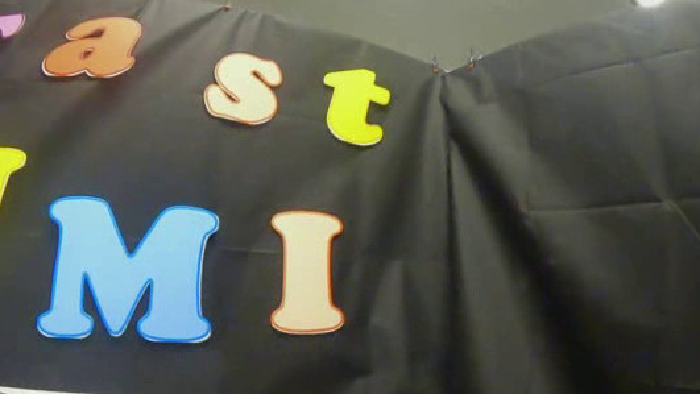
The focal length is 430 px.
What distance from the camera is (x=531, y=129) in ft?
3.072

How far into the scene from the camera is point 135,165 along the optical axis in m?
0.763

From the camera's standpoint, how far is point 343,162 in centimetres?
98.6

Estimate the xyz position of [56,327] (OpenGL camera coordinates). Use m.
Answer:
(-0.537, -0.213, -0.593)

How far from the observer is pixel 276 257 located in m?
0.828

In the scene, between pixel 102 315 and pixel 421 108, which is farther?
pixel 421 108

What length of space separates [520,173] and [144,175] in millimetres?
791

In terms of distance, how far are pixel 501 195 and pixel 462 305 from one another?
300 mm

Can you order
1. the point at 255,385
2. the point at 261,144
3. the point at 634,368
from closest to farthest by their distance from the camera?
the point at 634,368
the point at 255,385
the point at 261,144

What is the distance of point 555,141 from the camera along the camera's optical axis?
2.839ft

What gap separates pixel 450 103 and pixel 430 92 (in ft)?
0.251

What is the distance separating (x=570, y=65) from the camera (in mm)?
905

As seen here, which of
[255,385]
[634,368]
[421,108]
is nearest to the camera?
[634,368]

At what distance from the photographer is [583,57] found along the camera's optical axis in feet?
2.883

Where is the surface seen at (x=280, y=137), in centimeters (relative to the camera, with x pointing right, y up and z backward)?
(-15.5, 15.5, -93.2)

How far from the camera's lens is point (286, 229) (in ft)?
2.820

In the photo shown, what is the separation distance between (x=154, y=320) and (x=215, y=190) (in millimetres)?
307

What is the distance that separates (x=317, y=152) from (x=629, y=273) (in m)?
0.706

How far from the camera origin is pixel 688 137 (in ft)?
1.951

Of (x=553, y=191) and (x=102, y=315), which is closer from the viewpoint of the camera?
(x=102, y=315)

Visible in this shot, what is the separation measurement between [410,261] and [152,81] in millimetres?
760

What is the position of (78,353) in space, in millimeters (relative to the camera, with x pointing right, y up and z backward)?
(-497, -269, -593)

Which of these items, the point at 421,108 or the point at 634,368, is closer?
the point at 634,368
